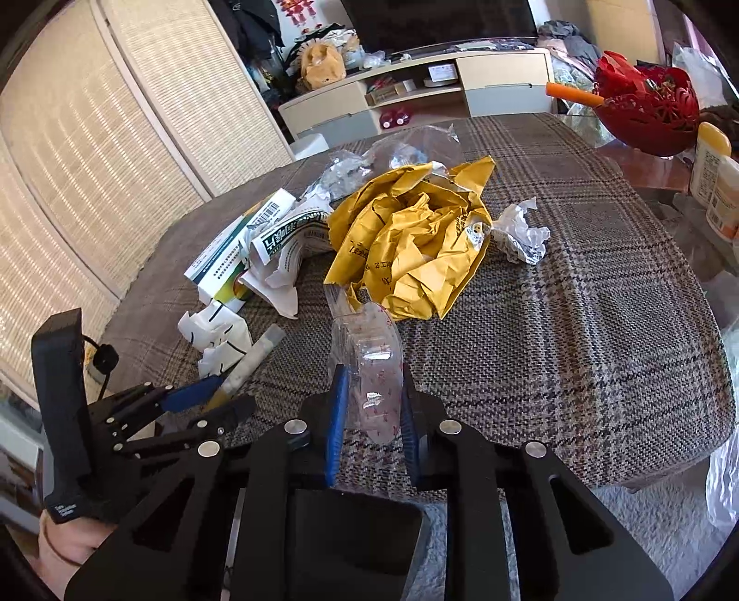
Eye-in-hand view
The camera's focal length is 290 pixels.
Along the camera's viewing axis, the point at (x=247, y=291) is 10.7 in out.
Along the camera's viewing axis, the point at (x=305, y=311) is 9.3 in out.
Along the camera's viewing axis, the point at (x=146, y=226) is 26.9 in out.
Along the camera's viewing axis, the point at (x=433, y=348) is 6.9 in out.
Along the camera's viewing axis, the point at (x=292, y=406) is 7.2 in out.
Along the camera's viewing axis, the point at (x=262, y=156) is 38.4 in out.
